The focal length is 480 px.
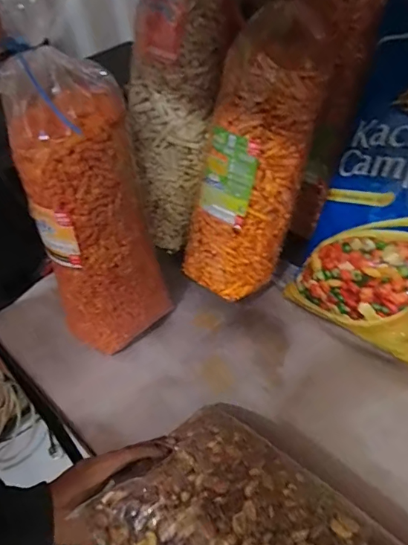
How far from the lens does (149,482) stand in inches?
18.16

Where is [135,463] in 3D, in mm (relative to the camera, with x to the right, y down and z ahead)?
(-71, 198, 493)

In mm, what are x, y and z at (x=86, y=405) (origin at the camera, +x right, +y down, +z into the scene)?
(-166, 188, 677)

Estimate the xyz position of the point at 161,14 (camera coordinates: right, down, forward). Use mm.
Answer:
(-60, -364, 684)

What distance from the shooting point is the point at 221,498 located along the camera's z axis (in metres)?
0.434

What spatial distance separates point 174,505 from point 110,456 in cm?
10.2

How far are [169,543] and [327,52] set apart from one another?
1.948ft

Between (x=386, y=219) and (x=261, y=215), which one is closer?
(x=386, y=219)

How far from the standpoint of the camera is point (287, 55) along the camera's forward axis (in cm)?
60.7

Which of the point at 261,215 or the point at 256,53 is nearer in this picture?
the point at 256,53

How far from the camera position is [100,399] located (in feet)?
2.226

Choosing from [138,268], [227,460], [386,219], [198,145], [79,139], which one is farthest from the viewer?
[198,145]

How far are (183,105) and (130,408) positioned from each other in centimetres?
45.2

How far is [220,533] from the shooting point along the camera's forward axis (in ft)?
1.336

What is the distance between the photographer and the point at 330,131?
727 millimetres

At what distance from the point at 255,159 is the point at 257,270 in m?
0.171

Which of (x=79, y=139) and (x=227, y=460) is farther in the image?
(x=79, y=139)

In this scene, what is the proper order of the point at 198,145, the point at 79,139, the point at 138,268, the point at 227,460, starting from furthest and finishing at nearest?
the point at 198,145
the point at 138,268
the point at 79,139
the point at 227,460

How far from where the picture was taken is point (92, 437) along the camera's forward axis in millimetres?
624

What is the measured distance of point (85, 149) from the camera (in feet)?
1.793

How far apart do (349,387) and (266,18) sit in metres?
0.482

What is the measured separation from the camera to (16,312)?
832mm

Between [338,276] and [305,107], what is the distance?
0.751ft
